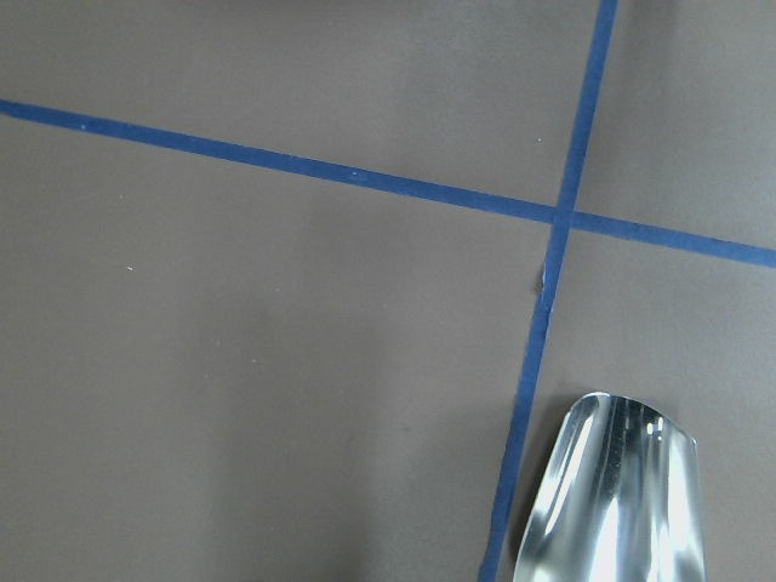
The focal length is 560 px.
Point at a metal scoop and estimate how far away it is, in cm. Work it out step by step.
Pixel: (612, 497)
Opposite edges: (538, 486), (699, 486)
Apparent size = 699 - 538 = 161 px
True size ≈ 8.7 cm
Depth = focal length * true size / apparent size = 560 * 8.7 / 161 = 30.3 cm
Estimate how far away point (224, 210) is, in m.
0.330
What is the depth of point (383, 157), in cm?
32.7
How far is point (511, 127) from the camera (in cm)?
32.5
